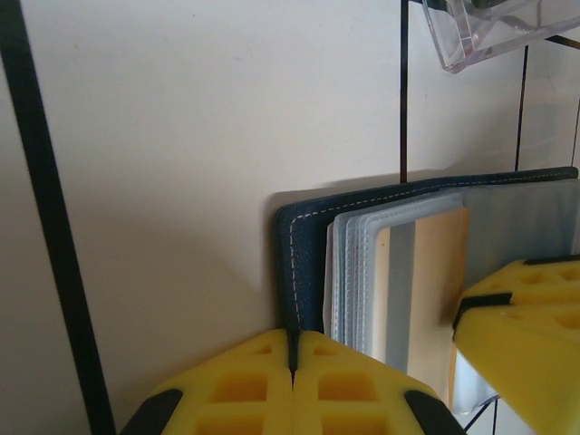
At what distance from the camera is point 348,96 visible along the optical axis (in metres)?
0.099

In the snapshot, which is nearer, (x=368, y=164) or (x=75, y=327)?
(x=75, y=327)

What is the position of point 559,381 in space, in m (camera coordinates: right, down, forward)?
(0.071, 0.042, 0.092)

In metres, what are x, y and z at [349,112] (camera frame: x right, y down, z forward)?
(0.017, -0.030, 0.100)

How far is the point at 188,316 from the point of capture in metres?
0.078

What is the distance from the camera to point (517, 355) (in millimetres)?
101

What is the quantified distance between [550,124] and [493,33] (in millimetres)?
104

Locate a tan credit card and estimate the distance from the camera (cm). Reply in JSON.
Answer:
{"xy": [435, 281], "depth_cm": 11.6}

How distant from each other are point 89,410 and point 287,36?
89mm

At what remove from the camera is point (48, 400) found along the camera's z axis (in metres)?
0.063

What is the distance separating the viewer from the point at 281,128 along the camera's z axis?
0.282ft

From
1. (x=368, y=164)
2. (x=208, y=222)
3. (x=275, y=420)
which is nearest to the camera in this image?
(x=275, y=420)

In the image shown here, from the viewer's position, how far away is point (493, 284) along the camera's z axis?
0.417 ft

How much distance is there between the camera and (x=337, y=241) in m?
0.090

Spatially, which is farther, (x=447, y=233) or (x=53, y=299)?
(x=447, y=233)

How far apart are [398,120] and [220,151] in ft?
0.211

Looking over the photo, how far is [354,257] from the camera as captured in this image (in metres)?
0.092

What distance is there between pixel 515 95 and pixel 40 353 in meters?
0.202

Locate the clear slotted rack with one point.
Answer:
(507, 27)
